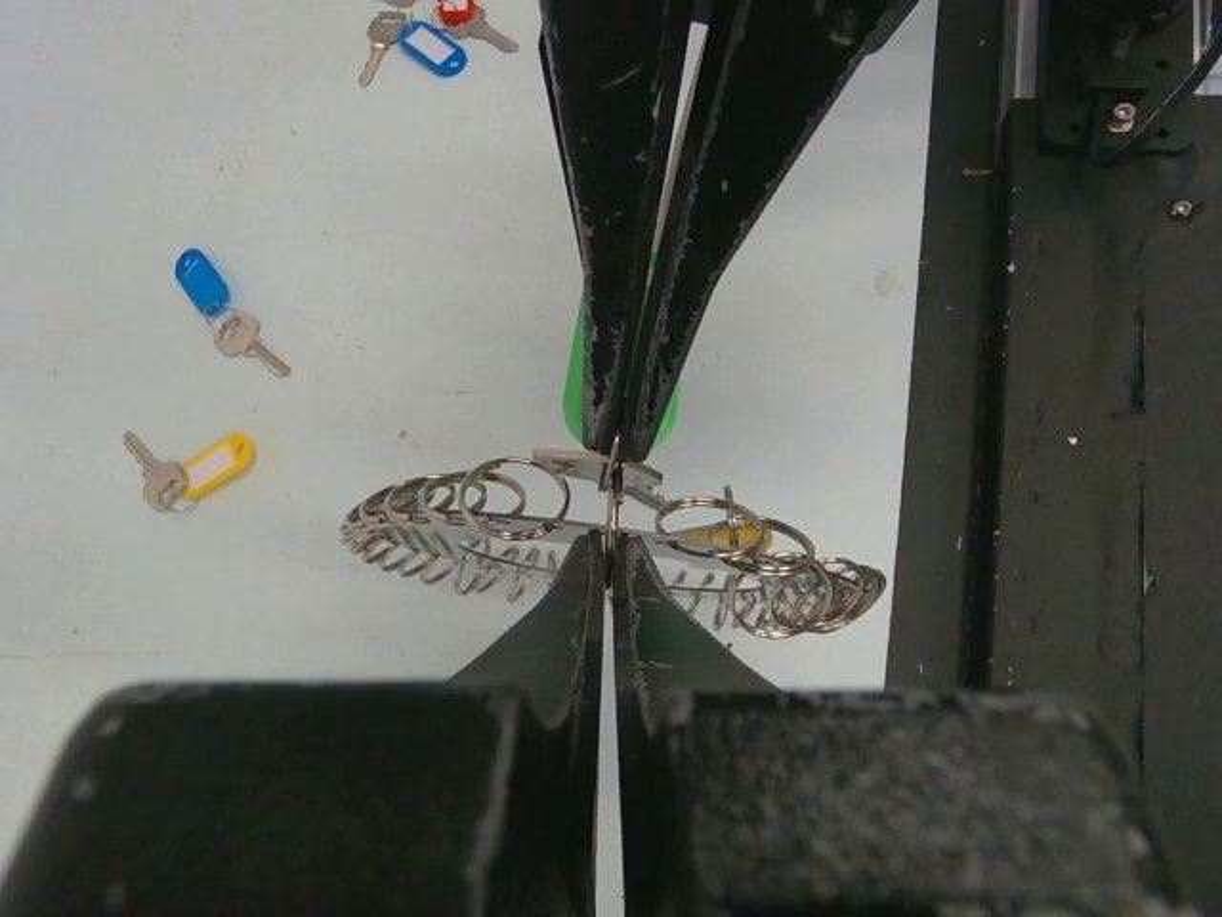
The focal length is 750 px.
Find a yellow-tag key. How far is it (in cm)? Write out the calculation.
Location: (231, 453)
Edge pixels: (187, 483), (250, 443)
Apparent size = sqrt((250 - 187)^2 + (483 - 443)^2) = 75 px
Real size: about 4.1 cm
Distance from the camera = focal length * real size / apparent size = 750 * 4.1 / 75 = 41.0 cm
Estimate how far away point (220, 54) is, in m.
0.471
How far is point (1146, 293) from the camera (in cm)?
35.1
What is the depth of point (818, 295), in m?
0.378
